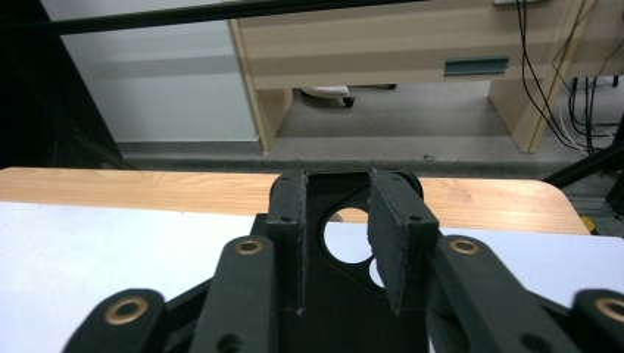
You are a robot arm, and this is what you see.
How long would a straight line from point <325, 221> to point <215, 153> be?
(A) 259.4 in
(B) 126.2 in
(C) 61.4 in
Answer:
C
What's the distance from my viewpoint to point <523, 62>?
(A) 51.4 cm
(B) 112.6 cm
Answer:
B
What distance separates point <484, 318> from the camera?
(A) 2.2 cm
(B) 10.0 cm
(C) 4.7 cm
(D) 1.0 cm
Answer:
C
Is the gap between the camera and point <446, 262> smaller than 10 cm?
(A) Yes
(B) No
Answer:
A
